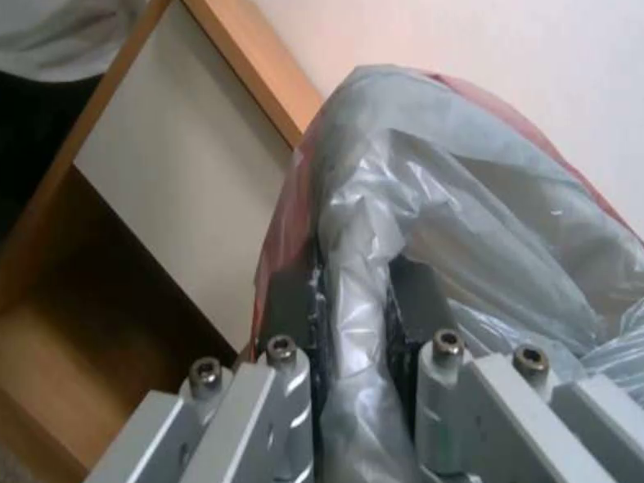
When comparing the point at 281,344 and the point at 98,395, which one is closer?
the point at 281,344

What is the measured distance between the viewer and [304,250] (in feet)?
0.45

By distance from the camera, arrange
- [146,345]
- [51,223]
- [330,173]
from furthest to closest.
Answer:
[146,345] > [51,223] > [330,173]

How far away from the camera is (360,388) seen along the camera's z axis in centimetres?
10.4

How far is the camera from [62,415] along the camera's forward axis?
45.0 cm

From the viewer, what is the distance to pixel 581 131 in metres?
0.65

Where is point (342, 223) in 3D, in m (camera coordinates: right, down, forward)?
(0.007, -0.004, 0.126)

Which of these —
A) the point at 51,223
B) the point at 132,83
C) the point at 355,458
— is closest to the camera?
the point at 355,458

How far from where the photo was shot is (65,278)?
0.54 metres

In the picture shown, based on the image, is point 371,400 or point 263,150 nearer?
point 371,400

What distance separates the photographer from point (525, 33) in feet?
2.01

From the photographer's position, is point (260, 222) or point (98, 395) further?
point (98, 395)

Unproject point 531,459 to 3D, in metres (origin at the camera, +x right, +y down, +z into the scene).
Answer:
(0.035, 0.028, 0.068)

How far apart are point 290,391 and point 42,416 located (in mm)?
469

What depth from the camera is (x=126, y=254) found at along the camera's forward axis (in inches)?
26.04

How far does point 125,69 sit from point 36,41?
7.7 cm

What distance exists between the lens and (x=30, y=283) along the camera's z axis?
465mm

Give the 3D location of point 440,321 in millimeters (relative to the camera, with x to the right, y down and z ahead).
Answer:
(32, 16, 107)

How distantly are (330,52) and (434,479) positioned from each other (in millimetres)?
599

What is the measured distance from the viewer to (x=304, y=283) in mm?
123

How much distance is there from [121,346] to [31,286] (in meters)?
0.13

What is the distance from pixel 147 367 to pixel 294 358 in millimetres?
556

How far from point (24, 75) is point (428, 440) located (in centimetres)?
38.3
